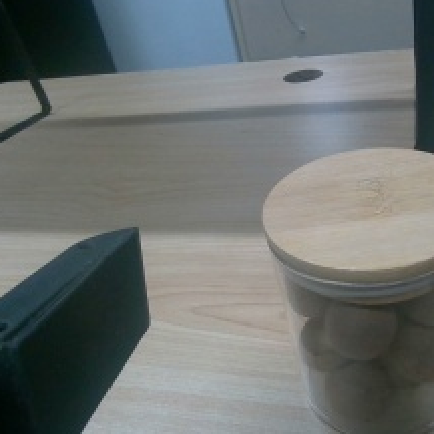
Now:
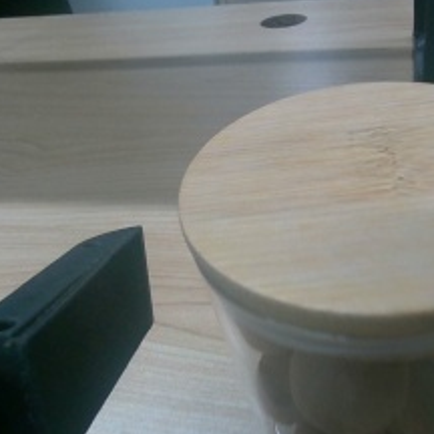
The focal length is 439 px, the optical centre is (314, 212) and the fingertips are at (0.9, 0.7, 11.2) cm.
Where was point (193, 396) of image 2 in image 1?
[251, 366]
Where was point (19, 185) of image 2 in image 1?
[97, 219]
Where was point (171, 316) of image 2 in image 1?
[230, 314]
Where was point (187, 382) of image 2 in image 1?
[246, 357]
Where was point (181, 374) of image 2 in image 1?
[241, 352]
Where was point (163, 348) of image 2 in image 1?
[226, 335]
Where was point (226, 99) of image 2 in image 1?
[258, 145]
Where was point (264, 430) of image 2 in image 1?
[306, 382]
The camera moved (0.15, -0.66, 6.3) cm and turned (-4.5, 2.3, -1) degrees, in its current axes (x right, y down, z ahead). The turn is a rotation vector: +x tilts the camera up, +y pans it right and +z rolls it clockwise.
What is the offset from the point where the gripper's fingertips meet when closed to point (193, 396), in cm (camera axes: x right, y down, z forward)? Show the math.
Match in image 1: (251, 366)
Lens distortion: small
With the camera's turn undone = (251, 366) rotated by (4.5, -2.3, 1) degrees = (232, 328)
Shift in y = 328 - 396 = -68 px
Pixels from centre = 328 - 212 = 116 px
Depth = (focal length * move down - pixels from centre * move ahead) / shift = (439 * (-0.66) - 116 * 6.3) / (-68) = (-289.74 - 730.8) / (-68) = -1020.54 / (-68) = 15.0 cm
Right of the camera = (x - centre x) * depth / focal length = (193 - 314) * 15.0 / 439 = -4.1 cm
Down from the camera = (y - centre y) * depth / focal length = (396 - 212) * 15.0 / 439 = 6.3 cm
Offset = (right, down, depth) - fingertips = (-4.1, 6.3, 15.0) - (0.9, 0.7, 11.2) = (-5.0, 5.6, 3.8) cm
Between the fingers? no
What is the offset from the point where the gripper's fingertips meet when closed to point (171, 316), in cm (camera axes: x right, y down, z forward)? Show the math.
Match in image 1: (230, 314)
Lens distortion: small
With the camera's turn undone = (230, 314) rotated by (4.5, -2.3, 1) degrees = (212, 277)
Shift in x = 212 - 171 = 41 px
Pixels from centre = 212 - 314 = -102 px
Depth = (focal length * move right - pixels from centre * move ahead) / shift = (439 * 0.15 - (-102) * 6.3) / 41 = (65.85 - (-642.6)) / 41 = 708.45 / 41 = 17.3 cm
Right of the camera = (x - centre x) * depth / focal length = (171 - 314) * 17.3 / 439 = -5.6 cm
Down from the camera = (y - centre y) * depth / focal length = (316 - 212) * 17.3 / 439 = 4.1 cm
Offset = (right, down, depth) - fingertips = (-5.6, 4.1, 17.3) - (0.9, 0.7, 11.2) = (-6.5, 3.4, 6.1) cm
Between the fingers? no
